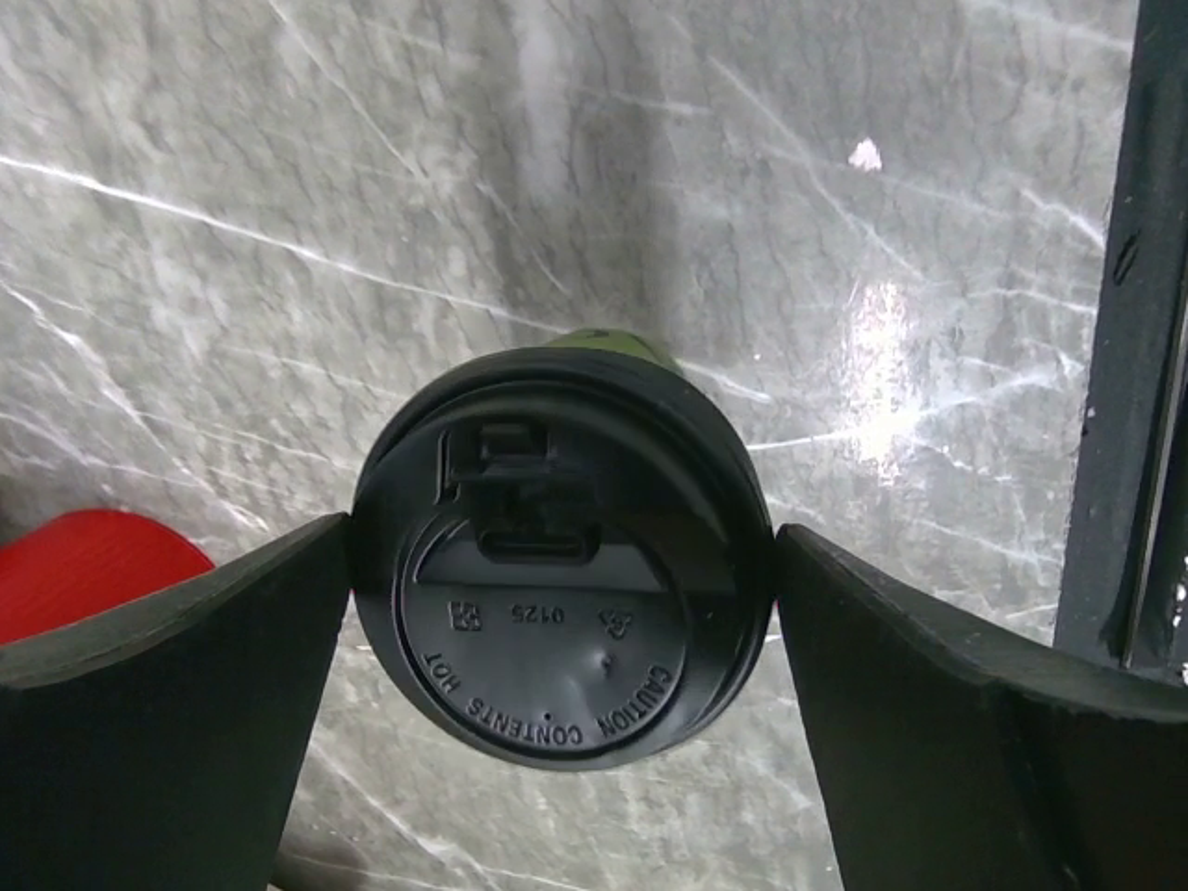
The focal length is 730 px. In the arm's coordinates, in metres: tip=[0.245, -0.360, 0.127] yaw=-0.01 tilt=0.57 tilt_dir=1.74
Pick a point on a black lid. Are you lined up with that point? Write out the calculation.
Black lid: pixel (563, 598)
Going straight down, the gripper lands at: (562, 536)
Error right in the image ≈ 0.003 m
Error up in the image ≈ -0.006 m
Image right, in the arm's axes = (cos(yaw), sin(yaw)) = (cos(-0.01), sin(-0.01)) = (1.000, -0.010)
Image up, in the arm's axes = (-sin(yaw), cos(yaw)) = (0.010, 1.000)
Move = error right × image right + error up × image up = 0.003 × (1.000, -0.010) + (-0.006) × (0.010, 1.000) = (0.003, -0.006) m
New position = tip + move = (0.245, -0.360) + (0.003, -0.006) = (0.248, -0.366) m
Distance to move = √(0.003² + (-0.006)²) = 0.007 m
Lined up (within 0.02 m)? 0.007 < 0.02, so yes
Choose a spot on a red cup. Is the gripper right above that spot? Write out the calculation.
Red cup: pixel (93, 561)
Going straight down, the gripper lands at: (562, 536)
Error right in the image ≈ -0.191 m
Error up in the image ≈ -0.062 m
Image right, in the arm's axes = (cos(yaw), sin(yaw)) = (cos(-0.01), sin(-0.01)) = (1.000, -0.010)
Image up, in the arm's axes = (-sin(yaw), cos(yaw)) = (0.010, 1.000)
Move = error right × image right + error up × image up = -0.191 × (1.000, -0.010) + (-0.062) × (0.010, 1.000) = (-0.192, -0.060) m
New position = tip + move = (0.245, -0.360) + (-0.192, -0.060) = (0.053, -0.420) m
Distance to move = √((-0.192)² + (-0.060)²) = 0.201 m
Lined up (within 0.02 m)? 0.201 ≥ 0.02, so no
